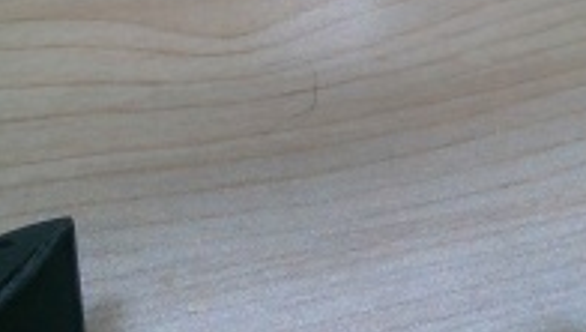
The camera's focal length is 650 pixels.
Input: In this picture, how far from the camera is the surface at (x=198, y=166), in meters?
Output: The surface at (x=198, y=166) sits about 0.120 m away.
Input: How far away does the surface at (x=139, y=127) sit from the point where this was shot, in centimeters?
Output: The surface at (x=139, y=127) sits about 12.5 cm away.
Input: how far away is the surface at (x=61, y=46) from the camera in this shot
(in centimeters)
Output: Roughly 13.5 cm.
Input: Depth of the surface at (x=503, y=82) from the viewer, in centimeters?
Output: The depth is 13.2 cm.
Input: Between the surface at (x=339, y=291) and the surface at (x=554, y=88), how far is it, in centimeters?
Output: Around 6.3 cm, point to point.
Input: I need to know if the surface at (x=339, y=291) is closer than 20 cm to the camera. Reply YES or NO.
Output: YES
